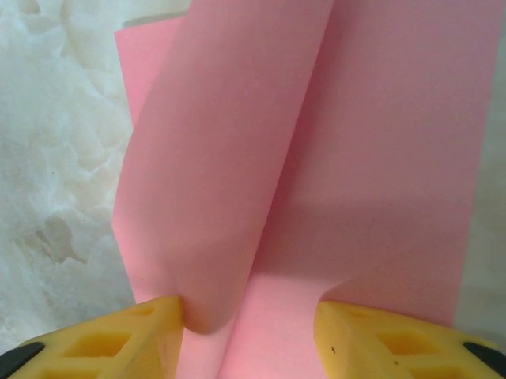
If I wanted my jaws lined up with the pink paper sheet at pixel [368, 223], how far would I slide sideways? 0.027 meters to the right
